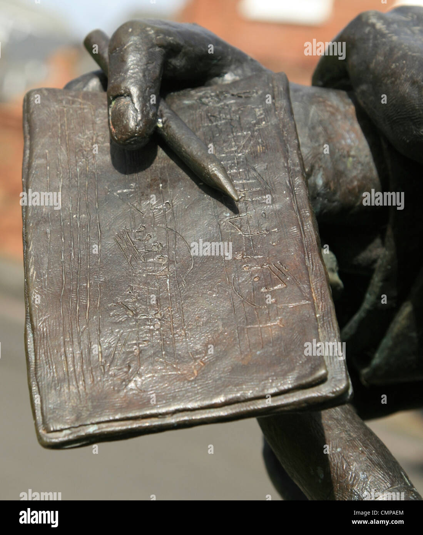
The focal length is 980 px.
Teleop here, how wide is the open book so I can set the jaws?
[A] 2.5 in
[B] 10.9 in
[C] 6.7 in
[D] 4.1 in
[C] 6.7 in
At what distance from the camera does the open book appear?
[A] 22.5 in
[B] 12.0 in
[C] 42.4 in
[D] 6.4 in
[A] 22.5 in
